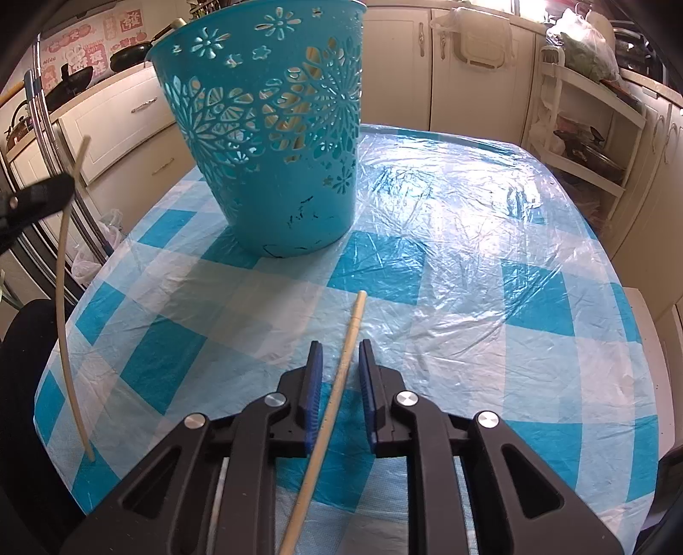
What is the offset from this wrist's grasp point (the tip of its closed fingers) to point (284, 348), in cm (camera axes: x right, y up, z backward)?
(-3.2, 0.4, -0.5)

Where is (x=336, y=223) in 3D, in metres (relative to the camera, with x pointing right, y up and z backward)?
(-0.003, 0.042, -0.173)

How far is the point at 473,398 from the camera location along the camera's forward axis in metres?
0.105

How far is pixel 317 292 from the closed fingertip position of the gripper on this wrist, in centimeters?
4.5

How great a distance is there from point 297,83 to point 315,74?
1.0 cm

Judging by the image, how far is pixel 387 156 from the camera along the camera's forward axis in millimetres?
264

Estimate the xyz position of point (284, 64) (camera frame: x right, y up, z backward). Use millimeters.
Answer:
(-24, 94, -80)

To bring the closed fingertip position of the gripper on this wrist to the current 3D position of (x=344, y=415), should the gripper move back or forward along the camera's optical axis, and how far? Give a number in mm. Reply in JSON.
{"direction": "back", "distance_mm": 21}

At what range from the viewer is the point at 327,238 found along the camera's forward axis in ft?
0.576

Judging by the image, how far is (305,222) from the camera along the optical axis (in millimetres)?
157

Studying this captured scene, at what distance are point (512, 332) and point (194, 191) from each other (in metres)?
0.336

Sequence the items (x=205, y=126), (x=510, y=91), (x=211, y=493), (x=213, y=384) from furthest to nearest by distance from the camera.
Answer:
1. (x=510, y=91)
2. (x=213, y=384)
3. (x=205, y=126)
4. (x=211, y=493)

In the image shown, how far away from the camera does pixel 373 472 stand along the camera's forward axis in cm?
9.0

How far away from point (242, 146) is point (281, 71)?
1.65 inches

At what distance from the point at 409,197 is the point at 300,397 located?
18.7 cm

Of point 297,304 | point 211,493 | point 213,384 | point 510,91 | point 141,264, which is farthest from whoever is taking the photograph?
point 510,91

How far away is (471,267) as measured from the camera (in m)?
0.157

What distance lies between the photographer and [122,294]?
0.169 metres

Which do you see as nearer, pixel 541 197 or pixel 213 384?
pixel 213 384

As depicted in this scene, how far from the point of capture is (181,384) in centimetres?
12.1

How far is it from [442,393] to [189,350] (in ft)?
0.464

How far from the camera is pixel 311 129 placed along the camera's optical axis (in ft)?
0.371

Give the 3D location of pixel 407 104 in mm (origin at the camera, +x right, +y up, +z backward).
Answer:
(248, 681, -789)

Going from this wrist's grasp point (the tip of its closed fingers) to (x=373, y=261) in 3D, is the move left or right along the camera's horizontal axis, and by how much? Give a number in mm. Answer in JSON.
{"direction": "right", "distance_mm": 19}

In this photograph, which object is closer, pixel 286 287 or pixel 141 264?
pixel 286 287

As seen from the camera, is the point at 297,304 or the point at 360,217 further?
the point at 360,217

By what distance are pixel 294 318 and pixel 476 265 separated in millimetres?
121
